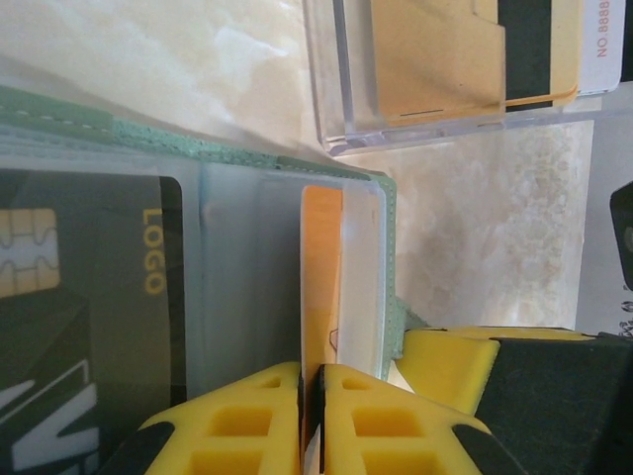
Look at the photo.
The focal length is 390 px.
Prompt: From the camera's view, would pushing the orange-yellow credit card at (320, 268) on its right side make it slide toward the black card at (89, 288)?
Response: yes

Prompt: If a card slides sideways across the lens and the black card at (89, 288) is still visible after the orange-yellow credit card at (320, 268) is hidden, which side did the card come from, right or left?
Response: right

